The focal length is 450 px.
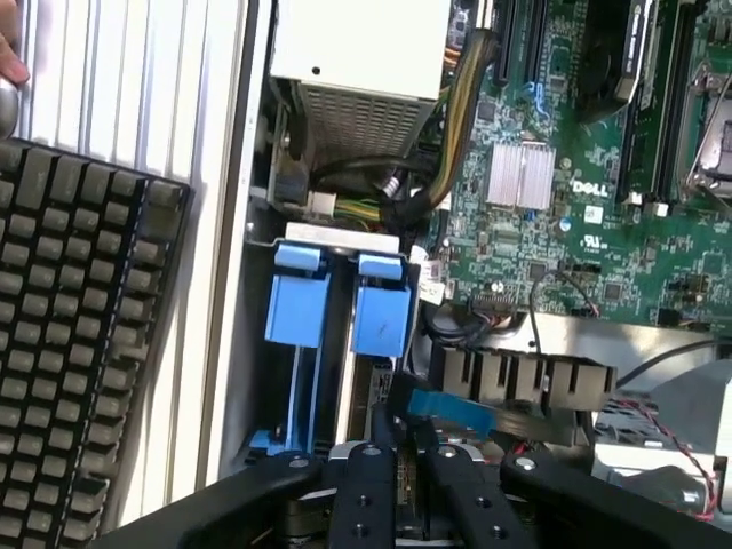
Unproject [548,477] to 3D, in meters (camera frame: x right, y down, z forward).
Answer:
(0.039, 0.042, 0.094)

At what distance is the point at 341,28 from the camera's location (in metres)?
0.16

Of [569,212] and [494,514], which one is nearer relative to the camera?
[494,514]

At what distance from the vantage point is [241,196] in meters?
0.16

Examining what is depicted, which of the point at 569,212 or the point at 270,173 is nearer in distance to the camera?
the point at 270,173

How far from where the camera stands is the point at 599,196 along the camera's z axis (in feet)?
1.06

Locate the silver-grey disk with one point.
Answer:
(535, 428)

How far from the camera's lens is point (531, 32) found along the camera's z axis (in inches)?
12.29

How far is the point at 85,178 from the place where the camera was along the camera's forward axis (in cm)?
28.9

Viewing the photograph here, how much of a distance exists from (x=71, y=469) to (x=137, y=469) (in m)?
0.05

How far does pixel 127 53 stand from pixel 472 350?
316 millimetres

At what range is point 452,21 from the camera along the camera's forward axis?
309mm

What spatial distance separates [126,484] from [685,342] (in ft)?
1.42

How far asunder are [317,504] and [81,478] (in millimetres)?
288

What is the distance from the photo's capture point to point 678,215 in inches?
12.85

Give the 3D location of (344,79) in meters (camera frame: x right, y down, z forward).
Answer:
(-0.007, -0.073, 0.163)

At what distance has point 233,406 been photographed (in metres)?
0.21

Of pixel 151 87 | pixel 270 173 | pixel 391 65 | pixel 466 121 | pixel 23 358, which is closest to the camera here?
pixel 391 65
